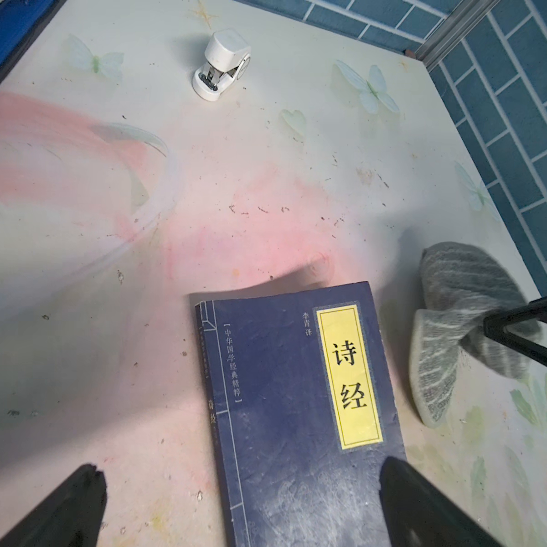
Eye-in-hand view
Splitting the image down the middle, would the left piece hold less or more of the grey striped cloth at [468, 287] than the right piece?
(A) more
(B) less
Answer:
B
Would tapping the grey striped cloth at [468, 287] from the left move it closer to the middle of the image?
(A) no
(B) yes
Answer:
A
